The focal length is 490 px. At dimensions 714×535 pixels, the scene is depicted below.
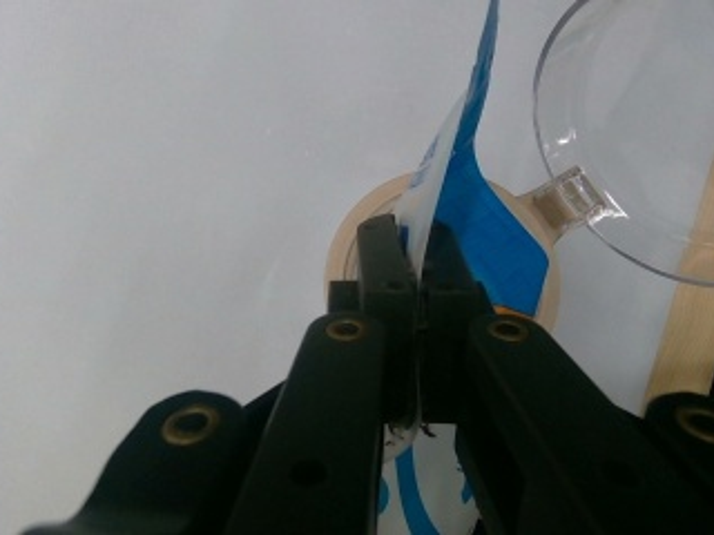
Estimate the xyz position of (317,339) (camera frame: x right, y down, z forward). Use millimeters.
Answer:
(-6, 11, 77)

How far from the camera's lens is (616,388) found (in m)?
0.251

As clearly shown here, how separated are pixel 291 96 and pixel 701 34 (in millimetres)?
237

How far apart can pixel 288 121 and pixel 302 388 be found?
22.3cm

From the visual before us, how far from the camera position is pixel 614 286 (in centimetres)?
25.6

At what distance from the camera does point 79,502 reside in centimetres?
24.3

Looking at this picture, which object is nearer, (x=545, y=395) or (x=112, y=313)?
(x=545, y=395)

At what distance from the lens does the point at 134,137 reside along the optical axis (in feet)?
0.863

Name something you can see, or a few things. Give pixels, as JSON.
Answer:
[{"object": "tan ring", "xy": [342, 239]}, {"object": "clear stemmed glass", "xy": [666, 134]}]

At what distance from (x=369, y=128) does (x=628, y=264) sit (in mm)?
159

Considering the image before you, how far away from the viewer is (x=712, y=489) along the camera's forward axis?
53 millimetres

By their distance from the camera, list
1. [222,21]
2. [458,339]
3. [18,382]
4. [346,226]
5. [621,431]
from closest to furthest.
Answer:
[621,431] < [458,339] < [346,226] < [18,382] < [222,21]

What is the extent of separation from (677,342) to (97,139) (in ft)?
1.093

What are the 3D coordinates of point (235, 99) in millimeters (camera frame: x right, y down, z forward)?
(-66, -92, 266)

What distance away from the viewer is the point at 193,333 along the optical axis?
0.826 ft

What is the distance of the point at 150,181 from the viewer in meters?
0.261

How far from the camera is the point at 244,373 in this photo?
250mm
